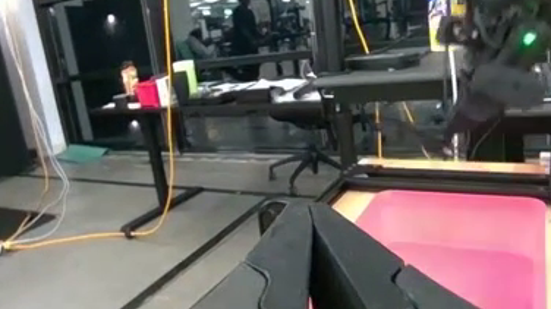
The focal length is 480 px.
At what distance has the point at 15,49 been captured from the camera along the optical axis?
4265 mm

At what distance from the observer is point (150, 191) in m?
3.67

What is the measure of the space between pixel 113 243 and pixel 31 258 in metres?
0.48

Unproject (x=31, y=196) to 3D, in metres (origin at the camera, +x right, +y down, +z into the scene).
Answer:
(-2.018, 0.351, 3.825)

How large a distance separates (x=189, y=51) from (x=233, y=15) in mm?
492

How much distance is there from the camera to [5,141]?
4289mm

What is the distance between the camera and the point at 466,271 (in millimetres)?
535

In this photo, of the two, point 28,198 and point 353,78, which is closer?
point 353,78

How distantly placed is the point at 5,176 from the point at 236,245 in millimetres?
2882

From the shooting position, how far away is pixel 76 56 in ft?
14.53

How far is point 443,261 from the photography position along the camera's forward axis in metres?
0.56

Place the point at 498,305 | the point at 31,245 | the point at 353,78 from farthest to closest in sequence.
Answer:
the point at 31,245 → the point at 353,78 → the point at 498,305

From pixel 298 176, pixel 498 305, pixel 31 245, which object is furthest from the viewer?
pixel 298 176

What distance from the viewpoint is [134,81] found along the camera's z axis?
111.77 inches

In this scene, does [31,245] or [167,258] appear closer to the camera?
[167,258]

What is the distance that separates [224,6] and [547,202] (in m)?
3.34

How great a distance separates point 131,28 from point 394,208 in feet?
12.97

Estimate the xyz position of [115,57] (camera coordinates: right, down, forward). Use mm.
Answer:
(-1477, -888, 4268)

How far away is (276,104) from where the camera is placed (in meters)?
2.29

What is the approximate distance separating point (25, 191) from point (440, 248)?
13.713ft

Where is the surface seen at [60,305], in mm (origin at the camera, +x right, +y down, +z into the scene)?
(-1017, 713, 2204)

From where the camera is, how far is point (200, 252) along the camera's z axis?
2.58m

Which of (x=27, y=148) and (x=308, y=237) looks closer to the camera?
(x=308, y=237)
